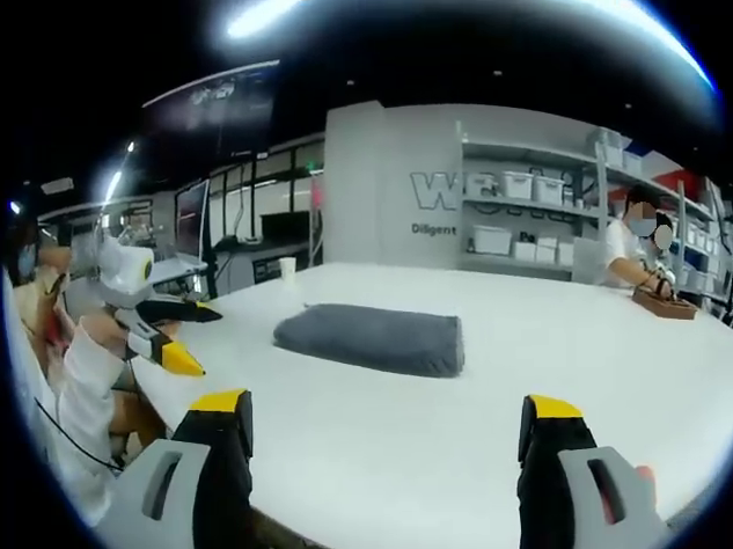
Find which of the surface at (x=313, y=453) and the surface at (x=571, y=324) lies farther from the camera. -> surface at (x=571, y=324)
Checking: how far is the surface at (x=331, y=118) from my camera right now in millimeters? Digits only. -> 2777
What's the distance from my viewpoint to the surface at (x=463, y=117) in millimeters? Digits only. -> 2356
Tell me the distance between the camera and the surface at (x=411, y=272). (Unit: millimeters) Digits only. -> 1121
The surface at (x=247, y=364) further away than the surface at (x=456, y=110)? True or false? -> false
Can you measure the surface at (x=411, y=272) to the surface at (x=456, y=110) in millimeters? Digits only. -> 2526
